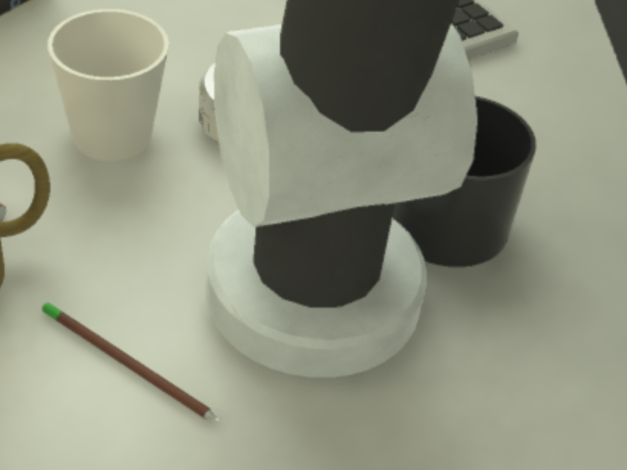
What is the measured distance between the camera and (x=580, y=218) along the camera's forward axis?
833 millimetres

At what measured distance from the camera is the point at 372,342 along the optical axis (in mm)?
690

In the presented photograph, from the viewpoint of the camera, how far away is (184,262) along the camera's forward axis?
0.764 metres

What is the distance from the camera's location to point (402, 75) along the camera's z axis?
569 millimetres

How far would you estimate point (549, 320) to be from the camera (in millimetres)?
759

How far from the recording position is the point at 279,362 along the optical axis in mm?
695
